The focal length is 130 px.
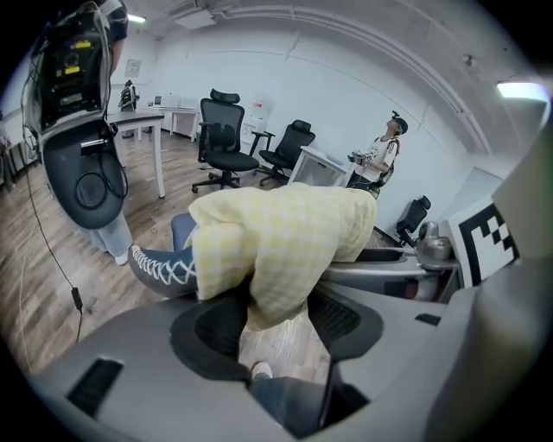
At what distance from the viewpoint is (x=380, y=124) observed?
141.0 cm

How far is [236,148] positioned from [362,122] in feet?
6.206

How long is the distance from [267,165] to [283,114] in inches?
36.38

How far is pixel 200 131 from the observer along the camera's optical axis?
2.224 metres

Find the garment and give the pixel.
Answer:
(276, 236)

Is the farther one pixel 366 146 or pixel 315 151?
pixel 366 146

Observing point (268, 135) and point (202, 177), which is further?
point (202, 177)

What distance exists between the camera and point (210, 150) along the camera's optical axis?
118.2 cm

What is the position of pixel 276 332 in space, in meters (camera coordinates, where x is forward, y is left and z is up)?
(0.615, 0.005, -0.652)

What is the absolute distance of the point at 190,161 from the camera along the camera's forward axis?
1.674m

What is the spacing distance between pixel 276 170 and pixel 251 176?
1.370 ft

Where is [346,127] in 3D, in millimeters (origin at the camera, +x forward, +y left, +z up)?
(1608, -1058, 1432)

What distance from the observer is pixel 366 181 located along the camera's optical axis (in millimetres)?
1194

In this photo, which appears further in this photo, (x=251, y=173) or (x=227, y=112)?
(x=251, y=173)

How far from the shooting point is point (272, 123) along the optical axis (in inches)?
74.43

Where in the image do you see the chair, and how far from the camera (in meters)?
[182,228], 0.457 meters

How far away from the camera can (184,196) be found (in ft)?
3.739

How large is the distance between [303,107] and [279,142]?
2.264 feet

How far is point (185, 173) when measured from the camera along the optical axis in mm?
1428
